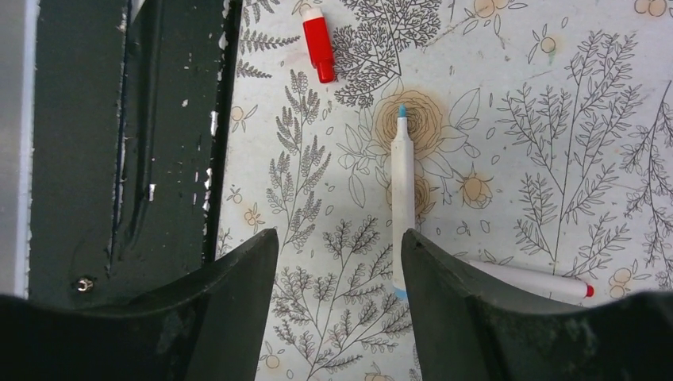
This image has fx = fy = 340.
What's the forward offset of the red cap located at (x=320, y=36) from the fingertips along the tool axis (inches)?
4.2 in.
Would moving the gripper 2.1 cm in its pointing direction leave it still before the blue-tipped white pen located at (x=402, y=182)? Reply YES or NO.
YES.
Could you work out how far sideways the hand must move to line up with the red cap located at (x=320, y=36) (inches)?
0.4 in left.
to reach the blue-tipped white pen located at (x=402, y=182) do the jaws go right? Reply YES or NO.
YES.
